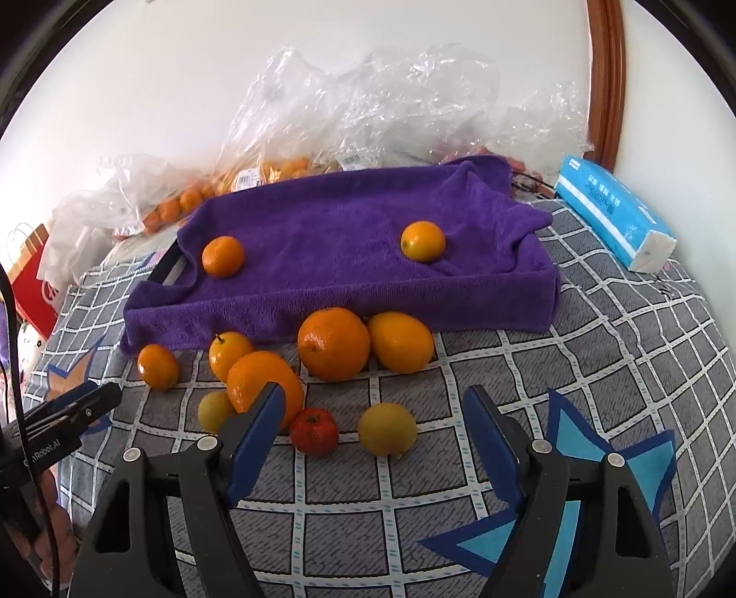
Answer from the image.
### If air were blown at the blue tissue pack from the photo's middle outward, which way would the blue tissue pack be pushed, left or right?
right

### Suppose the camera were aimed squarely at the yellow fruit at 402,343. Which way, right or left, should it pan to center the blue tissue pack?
right

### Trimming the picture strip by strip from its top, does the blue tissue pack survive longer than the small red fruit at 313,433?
no

